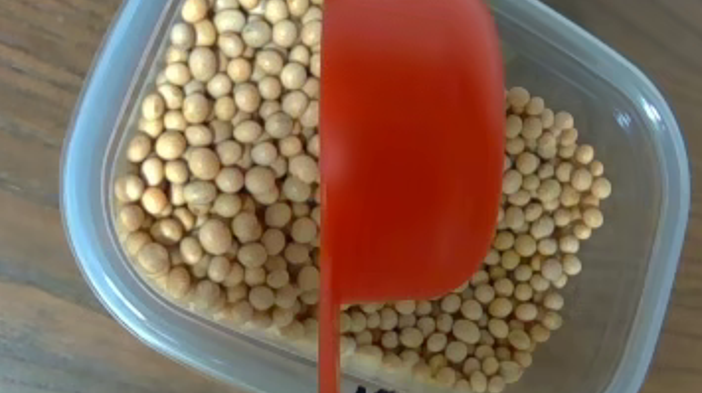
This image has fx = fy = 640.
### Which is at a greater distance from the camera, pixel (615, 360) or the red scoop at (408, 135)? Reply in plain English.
Out of pixel (615, 360) and the red scoop at (408, 135), the one further from the camera is pixel (615, 360).

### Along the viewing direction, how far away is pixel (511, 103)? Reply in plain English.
The image puts pixel (511, 103) at a depth of 198 millimetres.

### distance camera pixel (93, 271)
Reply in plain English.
From the lens, pixel (93, 271) is about 133 millimetres away.

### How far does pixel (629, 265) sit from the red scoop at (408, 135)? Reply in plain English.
Pixel (629, 265) lies at a distance from the red scoop at (408, 135) of about 118 millimetres.

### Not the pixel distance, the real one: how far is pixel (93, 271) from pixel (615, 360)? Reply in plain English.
The vector from pixel (93, 271) to pixel (615, 360) has a length of 139 millimetres.

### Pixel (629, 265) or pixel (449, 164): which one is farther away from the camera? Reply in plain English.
Between pixel (629, 265) and pixel (449, 164), the object deeper in the scene is pixel (629, 265).

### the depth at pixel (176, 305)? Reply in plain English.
Along the camera's viewing axis, pixel (176, 305) is 148 millimetres out.

